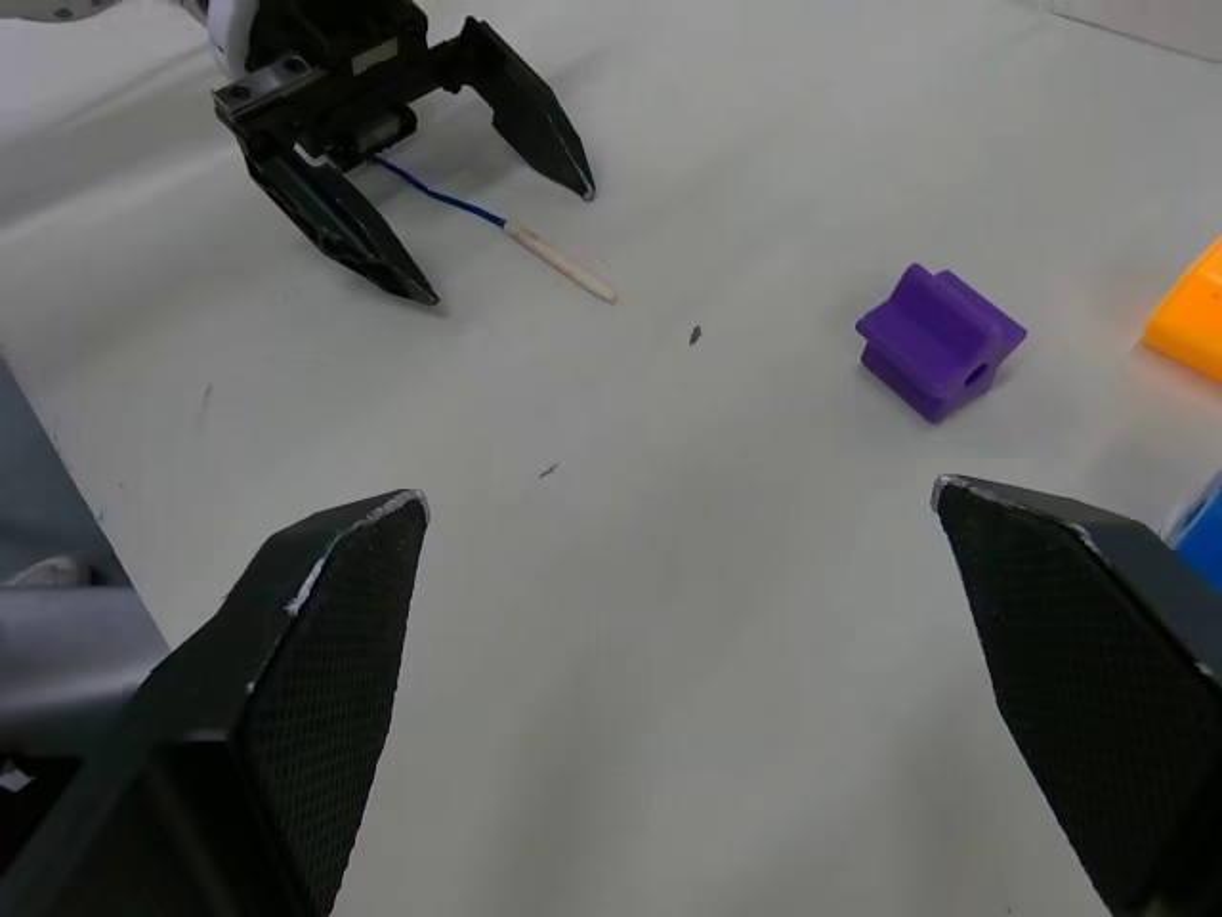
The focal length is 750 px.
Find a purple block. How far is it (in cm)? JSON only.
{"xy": [940, 342], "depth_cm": 19.0}
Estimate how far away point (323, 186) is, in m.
0.231
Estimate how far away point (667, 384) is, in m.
0.217
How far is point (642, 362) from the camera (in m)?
0.224
